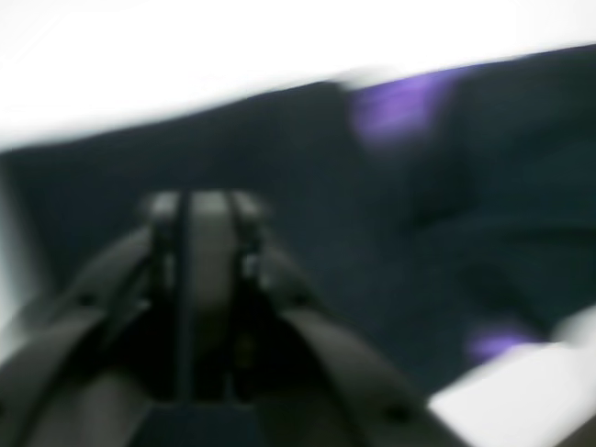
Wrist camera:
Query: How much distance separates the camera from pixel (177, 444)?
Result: 20.9 centimetres
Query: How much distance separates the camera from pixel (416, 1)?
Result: 31.4 centimetres
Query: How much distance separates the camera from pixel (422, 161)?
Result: 31.8 centimetres
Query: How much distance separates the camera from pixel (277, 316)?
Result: 8.5 centimetres
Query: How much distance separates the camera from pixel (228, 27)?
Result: 23.3 centimetres
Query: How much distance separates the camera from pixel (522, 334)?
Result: 36.6 centimetres
